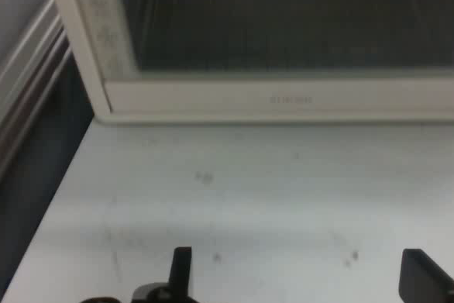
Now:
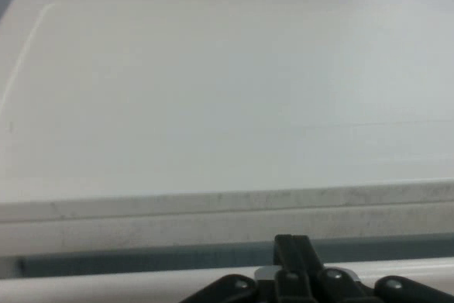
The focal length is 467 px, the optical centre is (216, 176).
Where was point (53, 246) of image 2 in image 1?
out of view
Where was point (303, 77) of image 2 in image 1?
out of view
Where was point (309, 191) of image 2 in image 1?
out of view
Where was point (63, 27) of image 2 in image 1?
out of view
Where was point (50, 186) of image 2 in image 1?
out of view
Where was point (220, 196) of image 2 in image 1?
out of view
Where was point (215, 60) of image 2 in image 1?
out of view
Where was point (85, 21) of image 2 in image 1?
out of view
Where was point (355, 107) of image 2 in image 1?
out of view
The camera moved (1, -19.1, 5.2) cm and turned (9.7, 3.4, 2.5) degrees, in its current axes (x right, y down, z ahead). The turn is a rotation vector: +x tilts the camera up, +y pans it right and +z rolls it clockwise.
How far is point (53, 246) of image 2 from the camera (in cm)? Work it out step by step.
Match in image 1: out of view, so can't triangulate
Depth by eye ≈ 30.7 cm
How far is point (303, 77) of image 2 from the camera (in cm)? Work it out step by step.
Match in image 1: out of view, so can't triangulate
Depth by eye ≈ 37.0 cm
